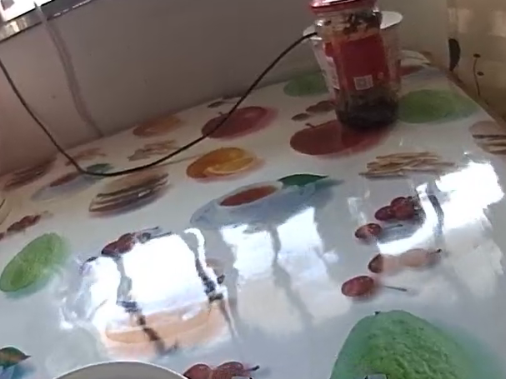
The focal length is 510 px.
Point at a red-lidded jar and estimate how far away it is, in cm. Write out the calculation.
Position in the image: (356, 62)
Opposite edges: (322, 70), (388, 49)
Size in pixels = √((388 − 322)² + (70 − 49)²) = 69 px
Real size ≈ 6.7 cm
Depth = focal length × real size ÷ size in pixels = 510 × 6.7 ÷ 69 = 49.5 cm
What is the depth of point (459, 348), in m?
0.265
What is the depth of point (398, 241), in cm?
35.1
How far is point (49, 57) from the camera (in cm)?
64.2
